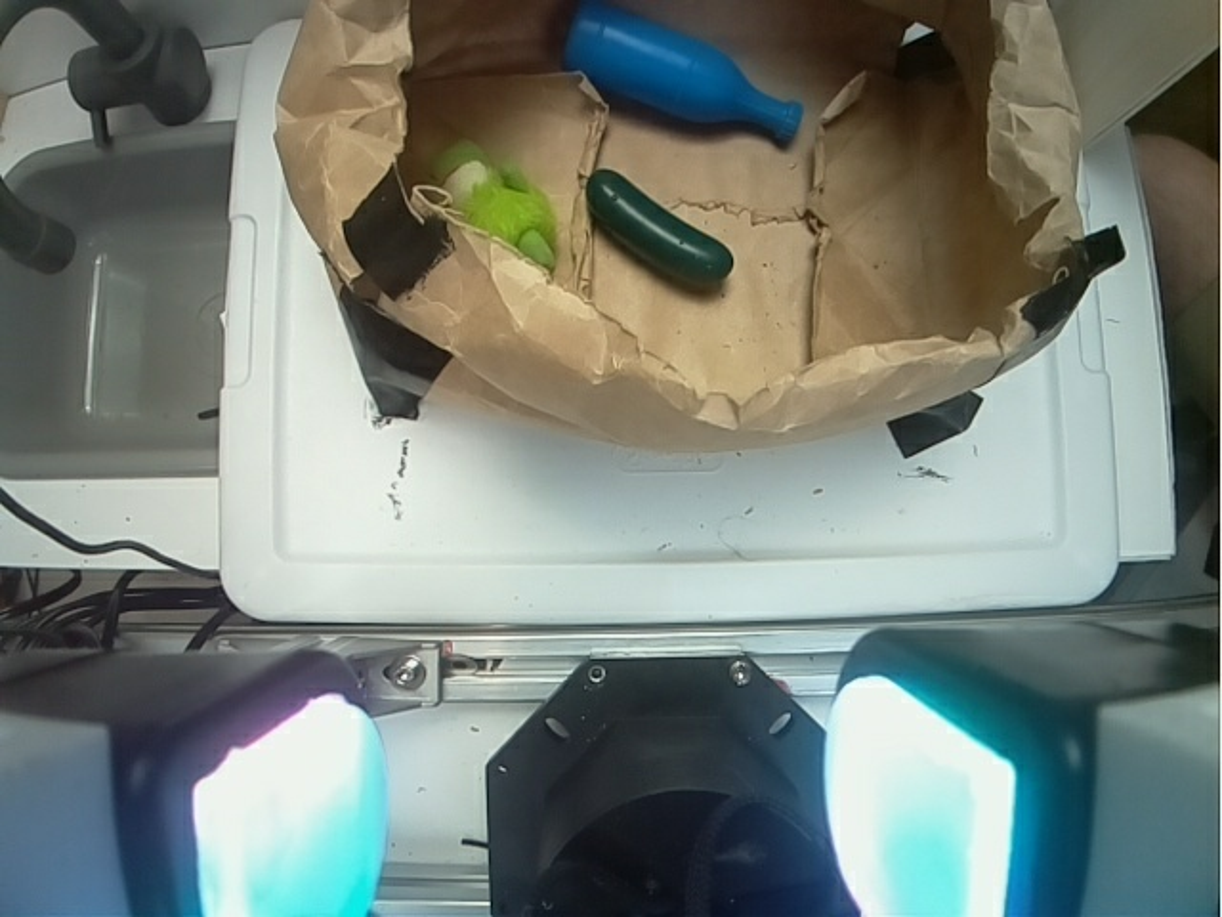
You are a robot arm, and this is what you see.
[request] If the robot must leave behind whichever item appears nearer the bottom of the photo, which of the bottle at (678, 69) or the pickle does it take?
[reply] the bottle
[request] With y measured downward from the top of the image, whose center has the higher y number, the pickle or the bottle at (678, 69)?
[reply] the pickle
